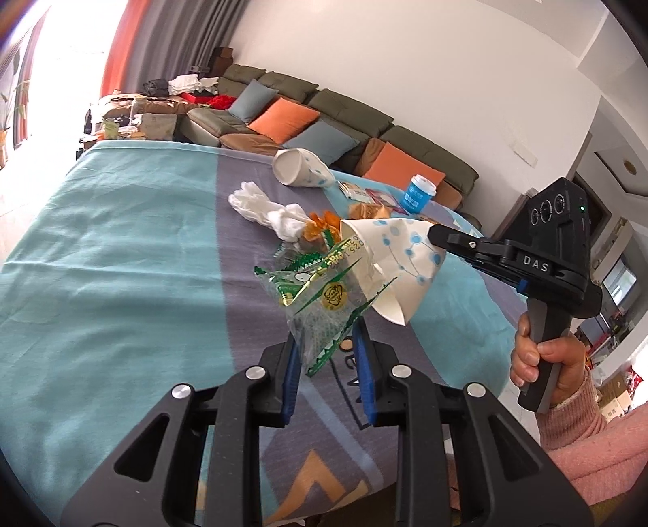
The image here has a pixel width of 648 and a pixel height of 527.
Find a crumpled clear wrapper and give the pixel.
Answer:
[320, 300]

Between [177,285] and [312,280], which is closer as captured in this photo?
[312,280]

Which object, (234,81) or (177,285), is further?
(234,81)

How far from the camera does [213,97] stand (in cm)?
194.4

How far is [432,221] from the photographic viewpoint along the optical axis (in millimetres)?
482

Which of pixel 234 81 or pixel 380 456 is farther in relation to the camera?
pixel 234 81

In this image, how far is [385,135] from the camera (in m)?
1.529

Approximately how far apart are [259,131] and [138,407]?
1918 mm

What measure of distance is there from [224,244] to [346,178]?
0.326 meters

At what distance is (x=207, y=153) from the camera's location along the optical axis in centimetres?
30.4

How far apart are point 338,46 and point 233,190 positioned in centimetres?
228.1

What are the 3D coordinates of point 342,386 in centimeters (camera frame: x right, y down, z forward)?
(1.0, 8.7, 15.4)

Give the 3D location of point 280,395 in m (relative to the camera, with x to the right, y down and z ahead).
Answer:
(-0.015, 0.043, 0.069)

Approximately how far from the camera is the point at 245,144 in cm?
133.9

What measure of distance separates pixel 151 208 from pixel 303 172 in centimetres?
21.1

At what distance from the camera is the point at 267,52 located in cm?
202.4

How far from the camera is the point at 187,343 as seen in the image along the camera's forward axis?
12.5 cm

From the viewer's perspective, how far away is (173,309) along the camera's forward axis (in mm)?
133
